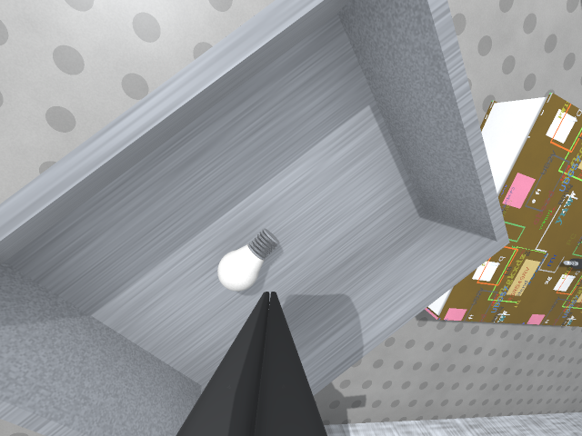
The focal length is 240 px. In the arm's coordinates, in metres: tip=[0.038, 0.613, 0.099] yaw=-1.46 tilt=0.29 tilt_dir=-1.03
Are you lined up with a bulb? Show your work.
Bulb: pixel (245, 262)
Where the gripper would land: (259, 258)
Gap right in the image ≈ -0.008 m
Gap up in the image ≈ 0.000 m
Image right, in the arm's axes = (cos(yaw), sin(yaw)) = (cos(-1.46), sin(-1.46)) = (0.111, -0.994)
Image up, in the arm's axes = (-sin(yaw), cos(yaw)) = (0.994, 0.111)
Move = gap right · image right + gap up · image up = -0.008 · (0.111, -0.994) + 0.000 · (0.994, 0.111) = (-0.001, 0.008) m
Goal = tip + move = (0.038, 0.613) + (-0.001, 0.008) = (0.037, 0.621) m
Length of the move = √((-0.001)² + 0.008²) = 0.008 m
Lined up (within 0.02 m)? 0.008 < 0.02, so yes
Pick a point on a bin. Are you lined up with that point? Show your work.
Bin: pixel (269, 154)
Where the gripper would land: (259, 258)
Gap right in the image ≈ 0.012 m
Gap up in the image ≈ 0.057 m
Image right, in the arm's axes = (cos(yaw), sin(yaw)) = (cos(-1.46), sin(-1.46)) = (0.111, -0.994)
Image up, in the arm's axes = (-sin(yaw), cos(yaw)) = (0.994, 0.111)
Move = gap right · image right + gap up · image up = 0.012 · (0.111, -0.994) + 0.057 · (0.994, 0.111) = (0.058, -0.006) m
Goal = tip + move = (0.038, 0.613) + (0.058, -0.006) = (0.096, 0.607) m
Length of the move = √(0.058² + (-0.006)²) = 0.058 m
Lined up (within 0.02 m)? 0.058 ≥ 0.02, so no
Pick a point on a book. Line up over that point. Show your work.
Book: pixel (533, 219)
Where the gripper would land: (259, 258)
Gap right in the image ≈ 0.197 m
Gap up in the image ≈ 0.008 m
Image right, in the arm's axes = (cos(yaw), sin(yaw)) = (cos(-1.46), sin(-1.46)) = (0.111, -0.994)
Image up, in the arm's axes = (-sin(yaw), cos(yaw)) = (0.994, 0.111)
Move = gap right · image right + gap up · image up = 0.197 · (0.111, -0.994) + 0.008 · (0.994, 0.111) = (0.030, -0.195) m
Goal = tip + move = (0.038, 0.613) + (0.030, -0.195) = (0.068, 0.418) m
Length of the move = √(0.030² + (-0.195)²) = 0.197 m
Lined up already (within 0.02 m)? 0.197 ≥ 0.02, so no
